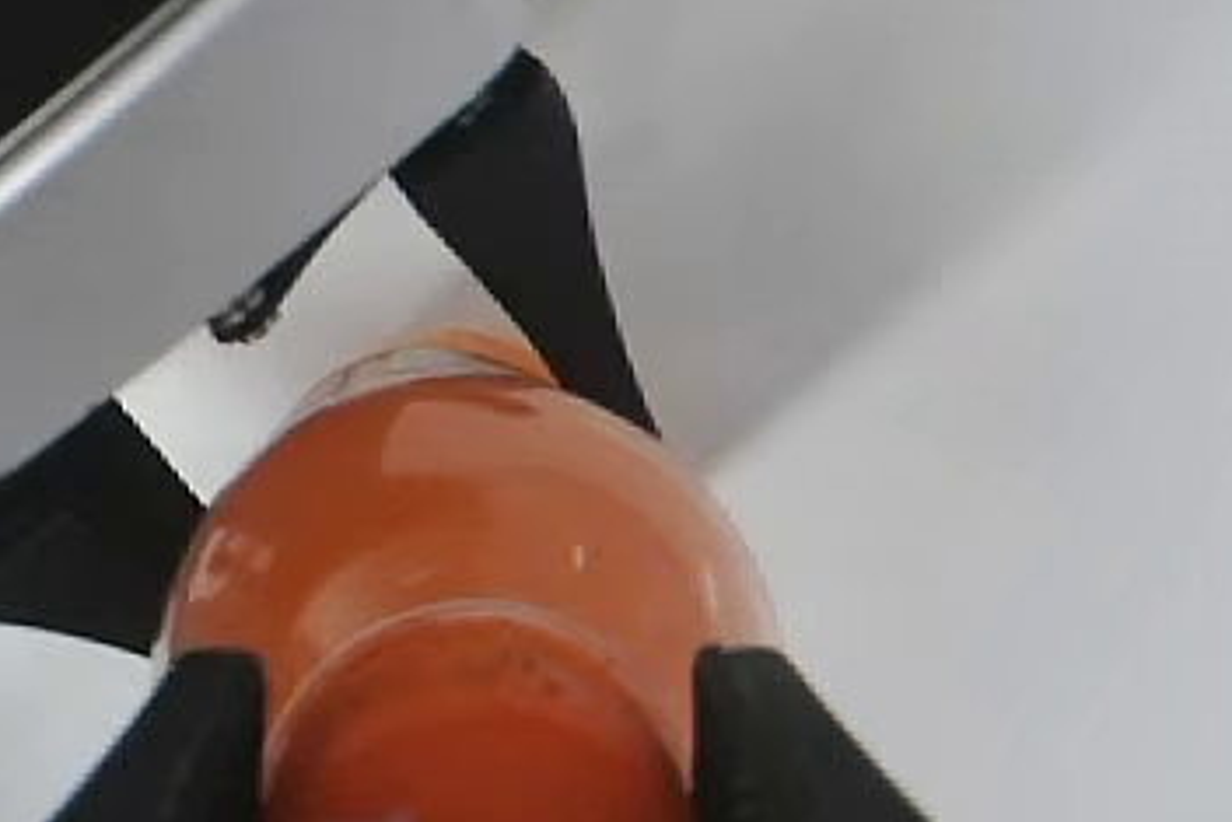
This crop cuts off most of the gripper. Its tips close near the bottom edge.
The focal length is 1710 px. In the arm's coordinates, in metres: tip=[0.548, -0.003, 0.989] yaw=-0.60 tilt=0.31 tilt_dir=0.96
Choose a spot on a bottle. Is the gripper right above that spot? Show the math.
Bottle: at (474, 575)
Going straight down, the gripper lands at: (484, 784)
Offset right in the image: about 0.000 m
Offset up in the image: about 0.011 m
Image right, in the arm's axes = (cos(yaw), sin(yaw)) = (cos(-0.60), sin(-0.60)) = (0.825, -0.565)
Image up, in the arm's axes = (-sin(yaw), cos(yaw)) = (0.565, 0.825)
Move = offset right * image right + offset up * image up = 0.000 * (0.825, -0.565) + 0.011 * (0.565, 0.825) = (0.006, 0.009) m
New position = tip + move = (0.548, -0.003) + (0.006, 0.009) = (0.554, 0.006) m
Length of the move = sqrt(0.006^2 + 0.009^2) = 0.011 m
Lined up (within 0.02 m)? 0.011 < 0.02, so yes
